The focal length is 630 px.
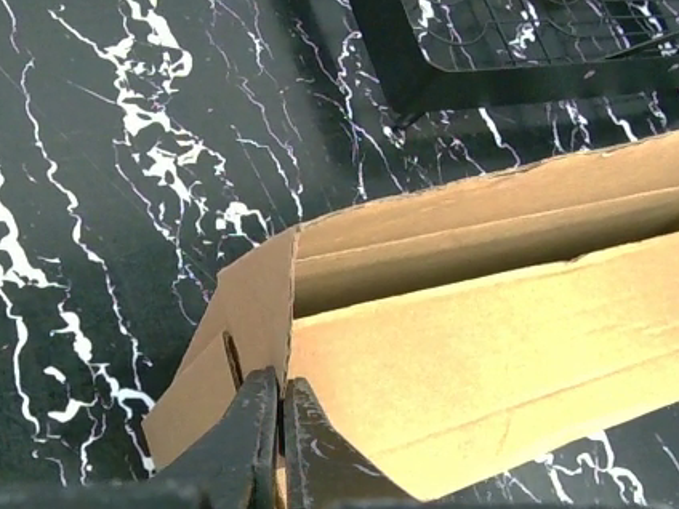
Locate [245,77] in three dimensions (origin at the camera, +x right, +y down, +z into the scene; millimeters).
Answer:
(-64, -118, 426)

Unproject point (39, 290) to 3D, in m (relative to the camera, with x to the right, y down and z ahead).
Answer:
(-0.160, 0.019, 0.321)

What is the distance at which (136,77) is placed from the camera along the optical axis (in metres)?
0.39

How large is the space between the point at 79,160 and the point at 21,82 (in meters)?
0.06

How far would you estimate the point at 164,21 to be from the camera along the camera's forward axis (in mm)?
417

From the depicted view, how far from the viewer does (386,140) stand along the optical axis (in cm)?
45.4

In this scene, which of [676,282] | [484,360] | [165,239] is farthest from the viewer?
[165,239]

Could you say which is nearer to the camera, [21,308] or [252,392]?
[252,392]

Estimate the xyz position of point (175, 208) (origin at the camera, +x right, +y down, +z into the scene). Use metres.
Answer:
(-0.098, -0.027, 0.370)

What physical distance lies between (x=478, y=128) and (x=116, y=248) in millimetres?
288

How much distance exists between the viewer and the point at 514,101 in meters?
0.48

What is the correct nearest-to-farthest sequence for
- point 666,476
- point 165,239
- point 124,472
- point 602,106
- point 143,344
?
point 124,472 < point 143,344 < point 165,239 < point 666,476 < point 602,106

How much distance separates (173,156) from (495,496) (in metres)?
0.29

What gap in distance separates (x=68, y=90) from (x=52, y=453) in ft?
0.70

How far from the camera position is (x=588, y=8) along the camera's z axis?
1.985 feet

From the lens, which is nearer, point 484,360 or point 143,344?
point 484,360

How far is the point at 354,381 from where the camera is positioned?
18.4cm

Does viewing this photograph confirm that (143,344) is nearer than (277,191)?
Yes

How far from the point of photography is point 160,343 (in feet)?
1.10

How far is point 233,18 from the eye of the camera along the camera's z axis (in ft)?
1.45

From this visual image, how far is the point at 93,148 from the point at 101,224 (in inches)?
1.94

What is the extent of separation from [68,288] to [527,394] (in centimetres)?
24.2

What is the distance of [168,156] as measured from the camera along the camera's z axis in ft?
1.25
